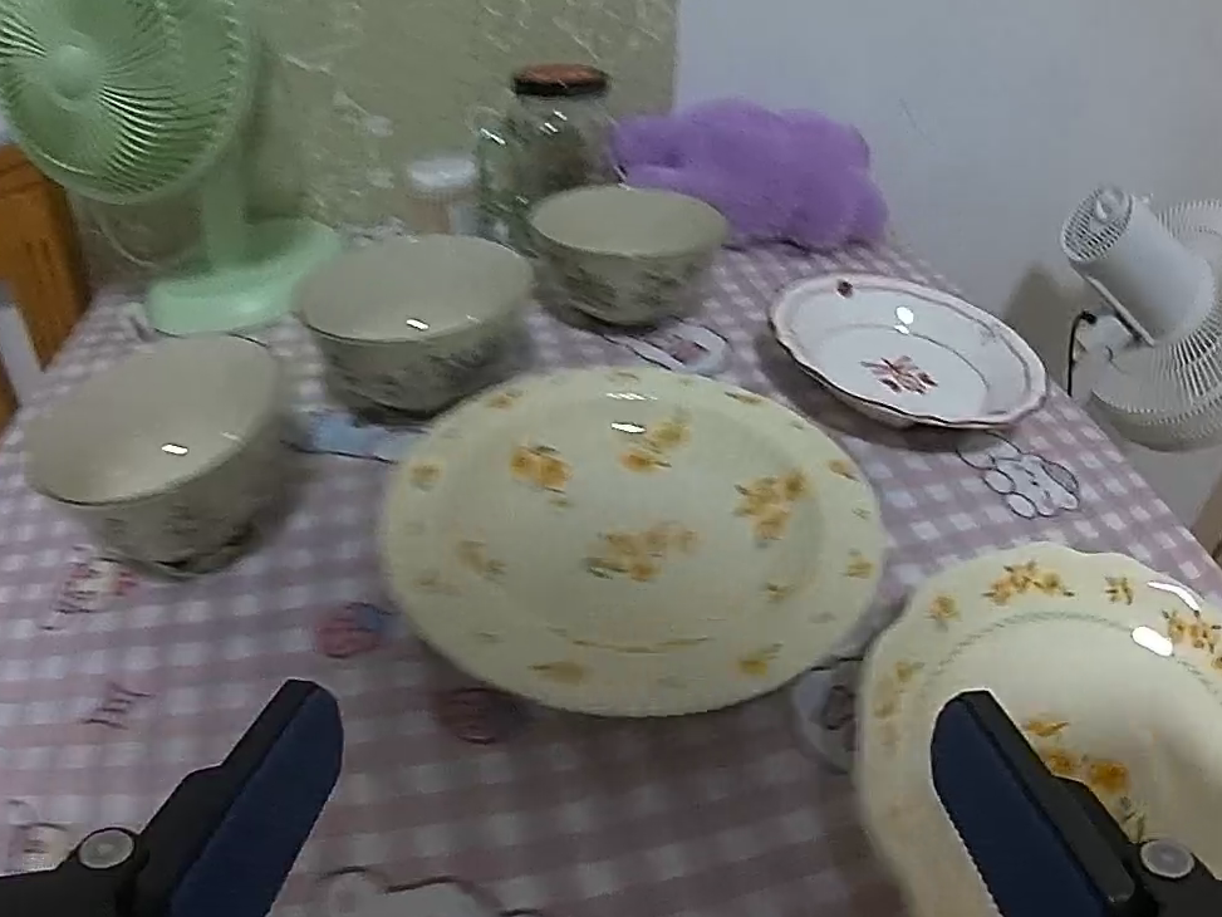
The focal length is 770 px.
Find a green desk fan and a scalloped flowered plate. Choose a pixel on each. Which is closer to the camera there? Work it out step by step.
Green desk fan: pixel (121, 18), depth: about 29.6 cm
Scalloped flowered plate: pixel (629, 539), depth: about 33.7 cm
Depths: 29.6 < 33.7
Closer to the camera: green desk fan
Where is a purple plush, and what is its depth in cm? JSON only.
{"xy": [790, 176], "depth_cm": 57.5}
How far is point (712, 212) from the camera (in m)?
0.482
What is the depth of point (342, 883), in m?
0.213
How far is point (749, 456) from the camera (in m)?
0.361
